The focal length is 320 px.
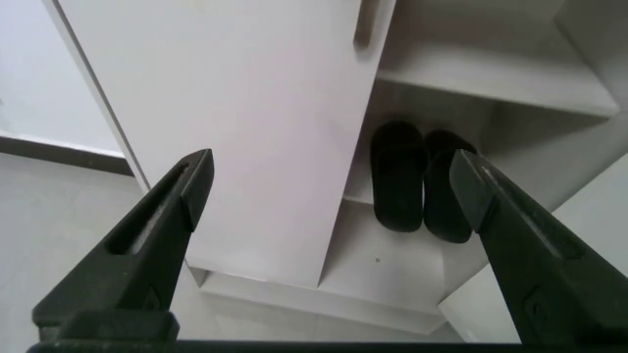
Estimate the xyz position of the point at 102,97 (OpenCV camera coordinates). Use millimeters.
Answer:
(-177, -66, 268)

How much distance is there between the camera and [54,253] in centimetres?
66.4

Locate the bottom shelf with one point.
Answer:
[382, 265]

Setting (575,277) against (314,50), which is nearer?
(575,277)

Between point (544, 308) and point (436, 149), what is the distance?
0.373 metres

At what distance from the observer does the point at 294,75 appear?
230 millimetres

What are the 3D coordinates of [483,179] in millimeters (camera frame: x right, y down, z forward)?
(56, 1, 104)

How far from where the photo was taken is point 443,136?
0.443 metres

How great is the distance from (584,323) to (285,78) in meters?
0.210

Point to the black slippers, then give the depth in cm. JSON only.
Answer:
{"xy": [422, 181], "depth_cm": 40.7}

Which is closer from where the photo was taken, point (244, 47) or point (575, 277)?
point (575, 277)

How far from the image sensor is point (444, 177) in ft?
1.329

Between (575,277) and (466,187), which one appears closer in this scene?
(575,277)

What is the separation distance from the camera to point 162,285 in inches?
3.33

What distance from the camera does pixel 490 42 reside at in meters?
0.301

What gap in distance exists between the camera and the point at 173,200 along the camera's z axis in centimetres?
9.4

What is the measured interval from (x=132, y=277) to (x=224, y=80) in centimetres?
19.8

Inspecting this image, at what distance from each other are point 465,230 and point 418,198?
0.066m

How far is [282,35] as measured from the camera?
20.9cm
